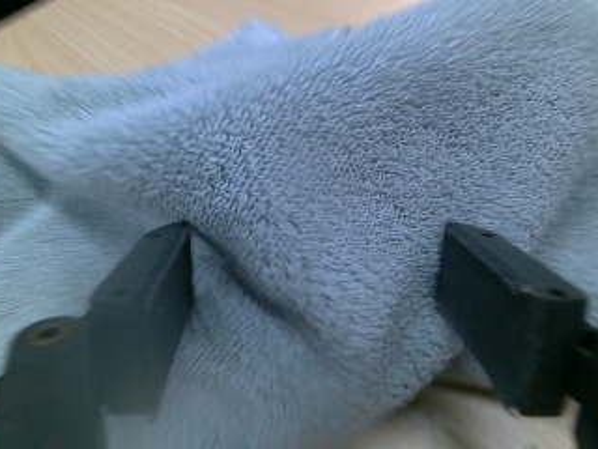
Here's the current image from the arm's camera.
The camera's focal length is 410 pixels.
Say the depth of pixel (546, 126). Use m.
approx. 0.099 meters
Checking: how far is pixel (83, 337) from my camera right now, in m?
approx. 0.059 meters
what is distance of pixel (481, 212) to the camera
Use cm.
approx. 10.0 centimeters
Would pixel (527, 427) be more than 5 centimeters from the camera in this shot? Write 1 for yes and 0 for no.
1
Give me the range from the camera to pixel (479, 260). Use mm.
approx. 83 millimeters
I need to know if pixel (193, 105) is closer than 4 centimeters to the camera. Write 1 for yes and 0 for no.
0
